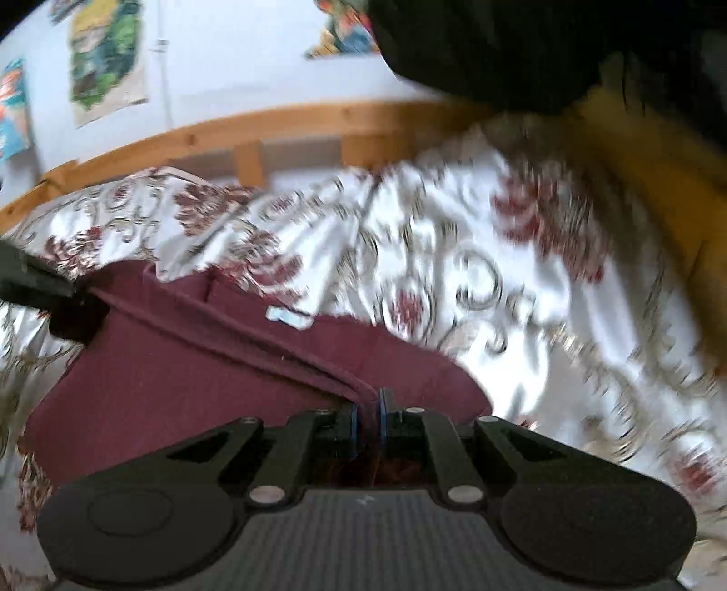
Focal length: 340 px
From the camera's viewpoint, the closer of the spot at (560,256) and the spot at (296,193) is the spot at (560,256).
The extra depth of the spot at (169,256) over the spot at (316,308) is 11.0 centimetres.
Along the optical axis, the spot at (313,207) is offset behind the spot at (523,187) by 13.6 centimetres.
